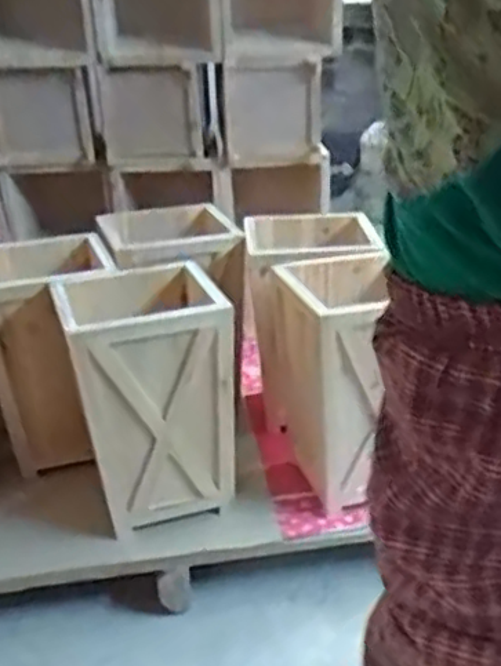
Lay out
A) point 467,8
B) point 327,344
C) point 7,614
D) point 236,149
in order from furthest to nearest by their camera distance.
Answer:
point 236,149 > point 7,614 > point 327,344 > point 467,8

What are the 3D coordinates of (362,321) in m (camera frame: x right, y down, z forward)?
(0.166, -0.015, 1.214)

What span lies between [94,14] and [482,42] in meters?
1.646

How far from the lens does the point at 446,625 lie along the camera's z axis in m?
0.291

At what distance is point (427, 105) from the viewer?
22.6 cm

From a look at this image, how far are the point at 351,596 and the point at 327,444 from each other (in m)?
0.256

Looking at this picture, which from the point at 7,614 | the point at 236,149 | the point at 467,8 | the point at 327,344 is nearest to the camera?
the point at 467,8

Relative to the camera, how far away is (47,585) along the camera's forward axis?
128.2 cm

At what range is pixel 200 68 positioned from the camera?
1.818 m

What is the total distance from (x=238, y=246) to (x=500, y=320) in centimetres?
131.4

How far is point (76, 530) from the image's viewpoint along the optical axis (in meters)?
1.418

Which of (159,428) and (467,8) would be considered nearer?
(467,8)

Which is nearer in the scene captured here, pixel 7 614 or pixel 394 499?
pixel 394 499

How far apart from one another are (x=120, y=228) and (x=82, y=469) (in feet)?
1.672

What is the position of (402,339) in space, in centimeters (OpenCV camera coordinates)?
(5.1, 0.2, 27.4)

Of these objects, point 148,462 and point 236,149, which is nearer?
point 148,462

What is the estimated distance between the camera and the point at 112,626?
1.320m

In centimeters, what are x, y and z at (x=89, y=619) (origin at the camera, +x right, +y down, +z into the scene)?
(-27.0, 47.8, 133.5)

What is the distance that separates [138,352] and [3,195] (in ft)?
2.855

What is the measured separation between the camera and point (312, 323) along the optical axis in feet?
4.093

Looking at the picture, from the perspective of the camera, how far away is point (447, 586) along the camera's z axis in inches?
11.02

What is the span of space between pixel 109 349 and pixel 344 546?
21.11 inches

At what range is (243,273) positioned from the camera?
156.7 centimetres
